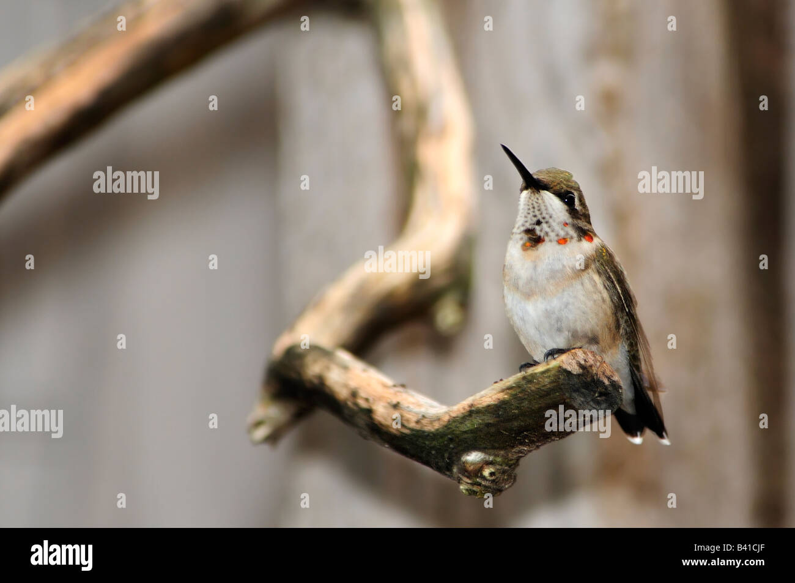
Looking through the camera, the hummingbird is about 26.8 cm away.
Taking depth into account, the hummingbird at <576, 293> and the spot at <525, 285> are 1.3 cm apart.
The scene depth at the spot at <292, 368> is 39.5 cm.
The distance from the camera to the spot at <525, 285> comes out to 27.1 cm.
